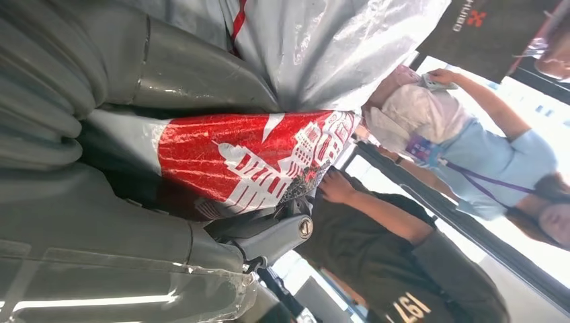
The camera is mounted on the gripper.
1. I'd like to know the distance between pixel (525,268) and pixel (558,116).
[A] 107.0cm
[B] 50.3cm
[A]
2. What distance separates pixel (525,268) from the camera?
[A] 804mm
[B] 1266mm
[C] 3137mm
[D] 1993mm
[D]
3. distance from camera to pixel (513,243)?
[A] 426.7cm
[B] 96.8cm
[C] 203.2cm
[C]
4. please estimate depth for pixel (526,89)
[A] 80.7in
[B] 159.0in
[A]
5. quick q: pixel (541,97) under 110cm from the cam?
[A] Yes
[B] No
[B]
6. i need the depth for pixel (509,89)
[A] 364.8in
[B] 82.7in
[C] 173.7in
[B]
